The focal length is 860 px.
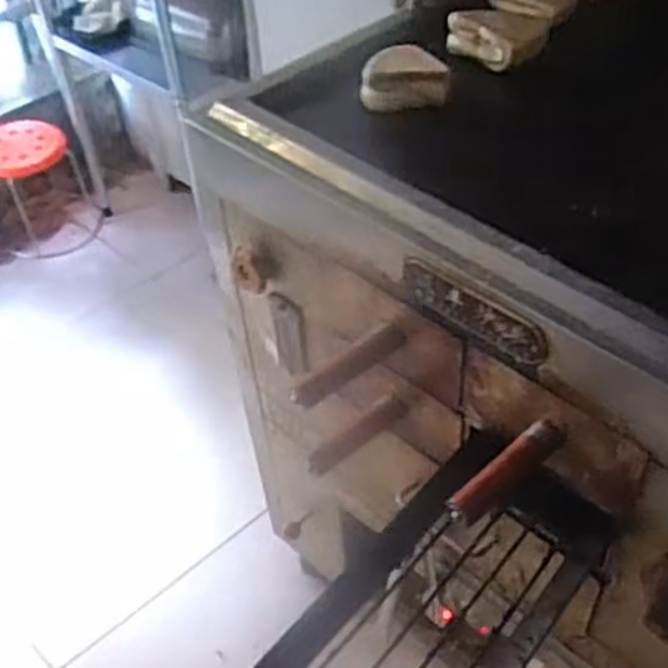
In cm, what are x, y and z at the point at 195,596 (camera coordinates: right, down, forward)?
(-26.3, 50.7, 160.8)

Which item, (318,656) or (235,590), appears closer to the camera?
(318,656)

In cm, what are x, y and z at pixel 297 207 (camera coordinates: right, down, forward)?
(-3.5, -12.7, 95.9)

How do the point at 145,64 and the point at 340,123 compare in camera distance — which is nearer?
the point at 340,123

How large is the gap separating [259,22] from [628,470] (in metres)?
1.014

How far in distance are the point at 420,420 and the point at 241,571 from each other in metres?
0.781

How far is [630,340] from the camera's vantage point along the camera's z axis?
701 millimetres

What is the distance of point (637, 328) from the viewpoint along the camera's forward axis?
0.694m

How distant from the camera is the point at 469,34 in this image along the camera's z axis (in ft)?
3.540

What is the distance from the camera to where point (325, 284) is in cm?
99.2

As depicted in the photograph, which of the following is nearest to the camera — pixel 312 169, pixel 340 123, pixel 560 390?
pixel 560 390

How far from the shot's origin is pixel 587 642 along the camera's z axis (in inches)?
36.59

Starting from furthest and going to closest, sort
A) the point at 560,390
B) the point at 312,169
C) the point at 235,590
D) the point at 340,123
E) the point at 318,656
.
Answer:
the point at 235,590 → the point at 340,123 → the point at 312,169 → the point at 560,390 → the point at 318,656

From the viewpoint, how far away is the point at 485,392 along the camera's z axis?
84.2cm

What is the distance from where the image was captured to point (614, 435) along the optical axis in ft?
2.437

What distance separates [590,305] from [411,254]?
18.5cm

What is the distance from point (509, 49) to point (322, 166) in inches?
12.15

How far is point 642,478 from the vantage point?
73.2 centimetres

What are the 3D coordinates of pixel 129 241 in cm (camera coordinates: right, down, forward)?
(-57.7, -24.4, 258.0)

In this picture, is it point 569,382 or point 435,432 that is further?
point 435,432

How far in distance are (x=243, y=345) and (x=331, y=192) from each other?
402 millimetres

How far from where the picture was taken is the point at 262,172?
3.215 feet

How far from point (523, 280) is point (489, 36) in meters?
0.423
